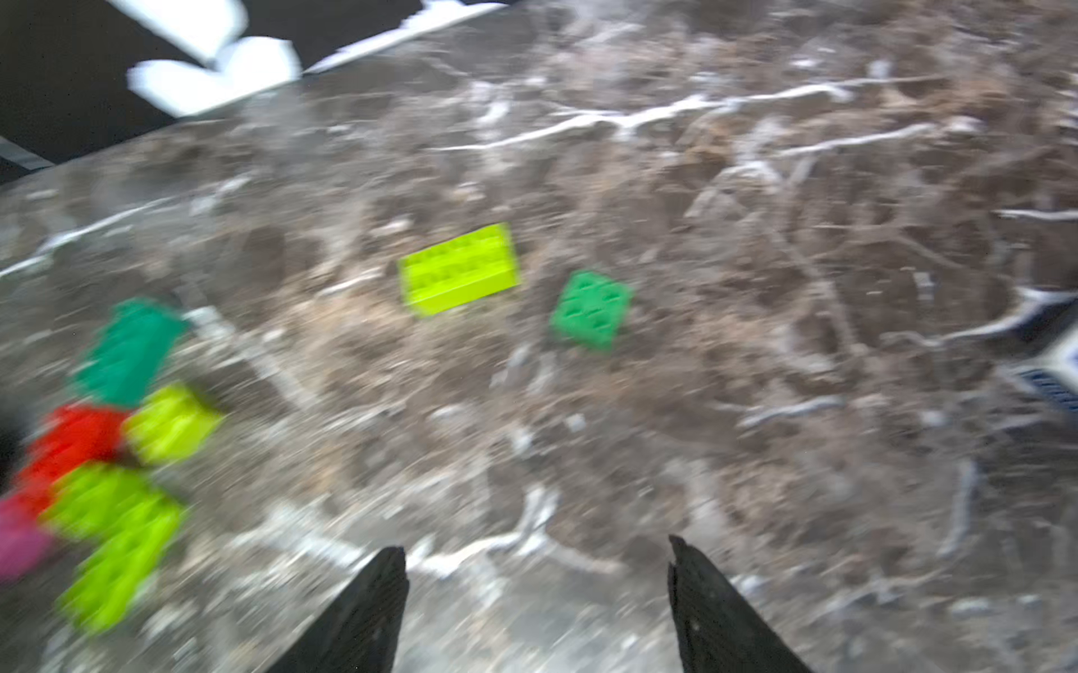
the green toy block near 462,270 len:
0.071 m.
